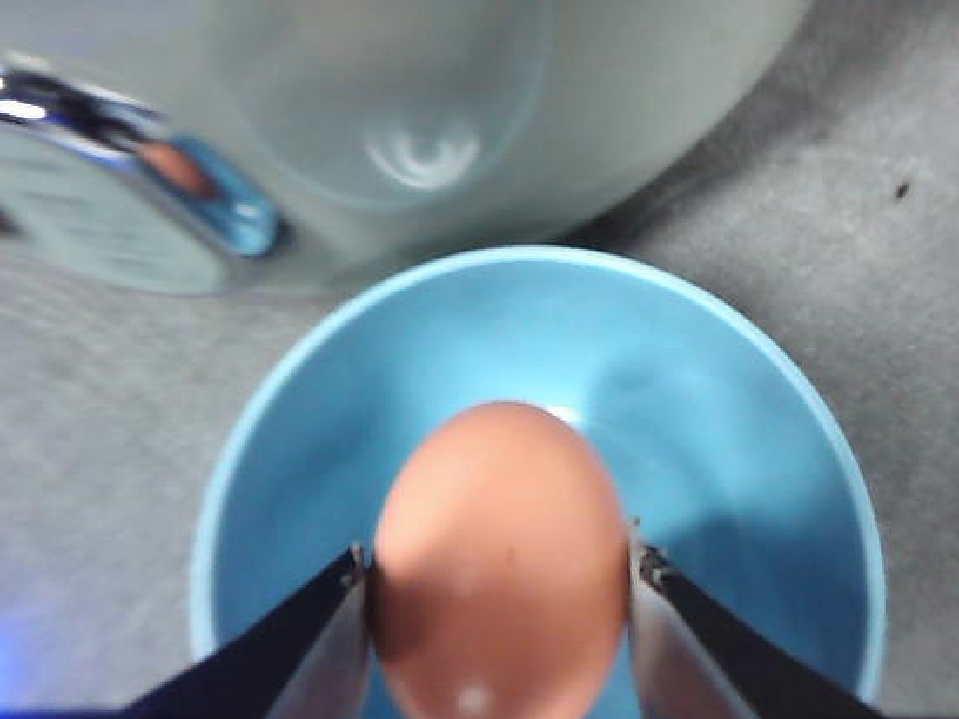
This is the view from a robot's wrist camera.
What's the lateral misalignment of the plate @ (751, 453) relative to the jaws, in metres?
0.049 metres right
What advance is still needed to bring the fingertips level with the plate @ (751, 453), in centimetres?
3.9 centimetres
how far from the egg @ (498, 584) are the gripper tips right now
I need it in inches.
0.5 inches
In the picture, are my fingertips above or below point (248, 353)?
below
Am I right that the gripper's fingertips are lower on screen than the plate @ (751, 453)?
yes
